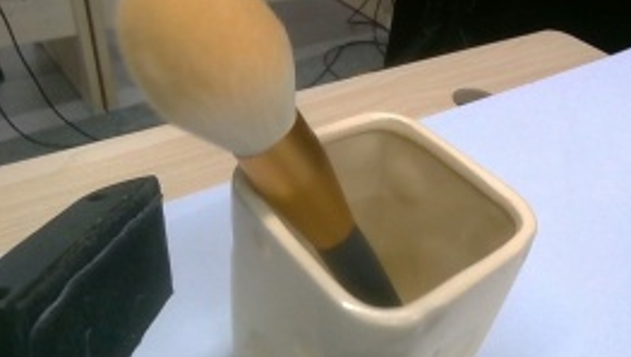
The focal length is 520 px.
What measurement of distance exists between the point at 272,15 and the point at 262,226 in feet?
0.198

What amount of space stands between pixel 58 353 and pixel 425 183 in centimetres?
16.0

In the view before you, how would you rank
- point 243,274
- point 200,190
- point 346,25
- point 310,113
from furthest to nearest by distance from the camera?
1. point 346,25
2. point 310,113
3. point 200,190
4. point 243,274

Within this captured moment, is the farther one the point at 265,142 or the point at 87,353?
the point at 265,142

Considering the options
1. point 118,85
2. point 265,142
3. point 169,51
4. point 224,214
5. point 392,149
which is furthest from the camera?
point 118,85

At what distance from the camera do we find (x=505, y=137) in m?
0.399

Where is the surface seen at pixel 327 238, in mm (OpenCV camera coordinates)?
(4, 19, 169)

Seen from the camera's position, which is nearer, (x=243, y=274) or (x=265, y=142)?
(x=265, y=142)

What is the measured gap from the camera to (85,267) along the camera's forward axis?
72mm

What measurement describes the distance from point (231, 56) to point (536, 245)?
0.252 metres

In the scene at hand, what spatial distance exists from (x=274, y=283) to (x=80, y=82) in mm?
1454

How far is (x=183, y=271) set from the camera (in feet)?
0.895

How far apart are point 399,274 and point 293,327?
9.1cm

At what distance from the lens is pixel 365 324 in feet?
0.441

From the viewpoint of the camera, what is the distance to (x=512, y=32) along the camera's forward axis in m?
1.339

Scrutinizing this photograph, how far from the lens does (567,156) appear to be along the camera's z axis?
15.29 inches

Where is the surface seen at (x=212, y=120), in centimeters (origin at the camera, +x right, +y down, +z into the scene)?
(-2.6, -1.5, 13.3)

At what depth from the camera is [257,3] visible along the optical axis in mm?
137

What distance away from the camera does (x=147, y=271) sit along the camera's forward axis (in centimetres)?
8.7

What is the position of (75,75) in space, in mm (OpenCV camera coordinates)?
(-646, -281, 1456)

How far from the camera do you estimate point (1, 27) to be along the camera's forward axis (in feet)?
3.886

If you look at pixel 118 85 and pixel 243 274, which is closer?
pixel 243 274

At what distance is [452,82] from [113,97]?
119.4cm
